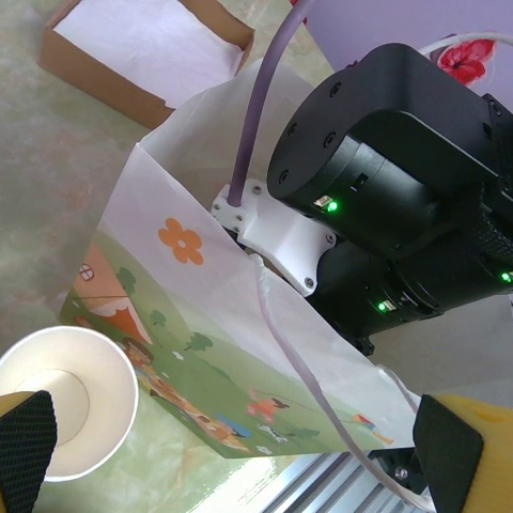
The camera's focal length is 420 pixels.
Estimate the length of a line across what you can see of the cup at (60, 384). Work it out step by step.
Physical size ≈ 8.8 cm
Opposite edges: (25, 337), (112, 453)
Size in pixels = √((112 − 25)² + (453 − 337)²) = 145 px
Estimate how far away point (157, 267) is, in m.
0.214
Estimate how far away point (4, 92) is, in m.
0.442
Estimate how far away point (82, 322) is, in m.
0.341
